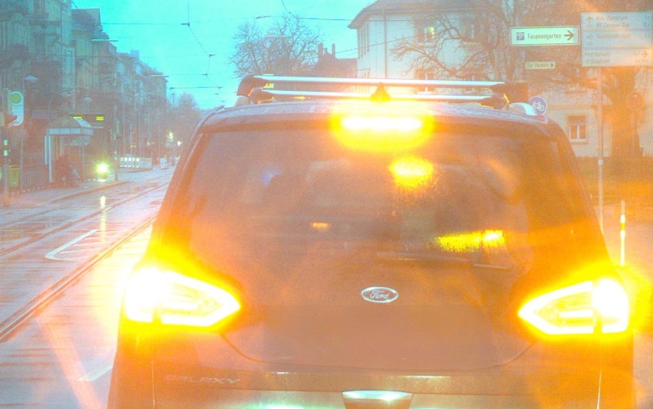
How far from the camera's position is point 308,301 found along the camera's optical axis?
17.2 ft

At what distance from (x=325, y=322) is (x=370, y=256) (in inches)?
9.7

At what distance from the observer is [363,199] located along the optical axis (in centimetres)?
522

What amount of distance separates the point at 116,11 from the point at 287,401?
42.6 meters

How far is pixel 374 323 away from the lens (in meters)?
5.18

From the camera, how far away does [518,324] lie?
5129 mm

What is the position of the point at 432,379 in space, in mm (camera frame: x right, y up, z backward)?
(330, -539, -5171)

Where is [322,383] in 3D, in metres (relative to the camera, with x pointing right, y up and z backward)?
(-0.01, -0.55, -5.18)

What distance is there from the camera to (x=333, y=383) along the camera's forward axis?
5148mm

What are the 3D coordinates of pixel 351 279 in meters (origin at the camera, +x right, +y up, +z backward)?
(0.08, -0.23, -5.23)

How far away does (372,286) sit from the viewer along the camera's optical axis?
204 inches

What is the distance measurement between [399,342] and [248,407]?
1.68 ft

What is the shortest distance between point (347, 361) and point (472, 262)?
49 cm

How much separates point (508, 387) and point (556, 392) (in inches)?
5.9

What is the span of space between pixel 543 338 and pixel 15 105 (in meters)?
43.9

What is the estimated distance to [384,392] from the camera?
5.12m

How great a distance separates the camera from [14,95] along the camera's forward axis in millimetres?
47029

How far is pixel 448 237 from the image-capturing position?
5.17 m
